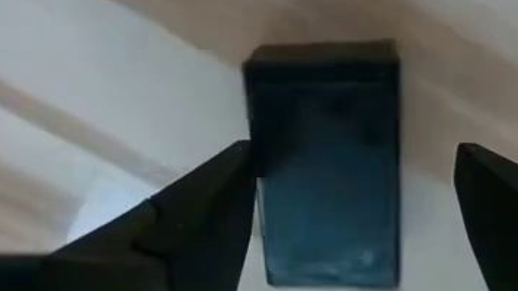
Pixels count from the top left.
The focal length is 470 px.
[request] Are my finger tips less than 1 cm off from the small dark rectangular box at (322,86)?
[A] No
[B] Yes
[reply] A
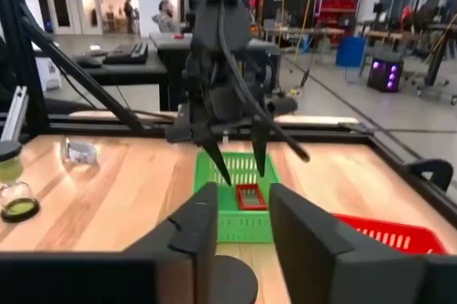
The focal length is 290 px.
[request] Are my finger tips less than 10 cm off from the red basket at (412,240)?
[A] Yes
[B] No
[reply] B
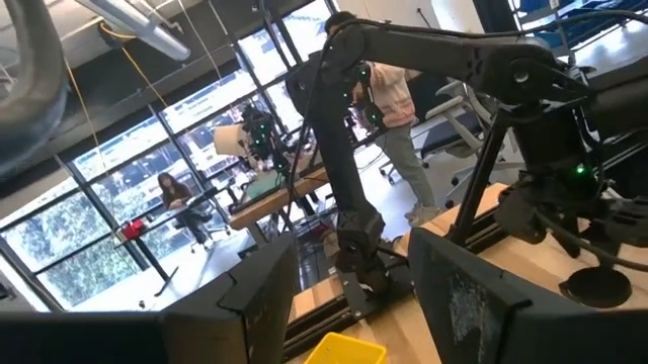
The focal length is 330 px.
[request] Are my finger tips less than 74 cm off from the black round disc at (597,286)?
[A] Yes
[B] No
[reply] A
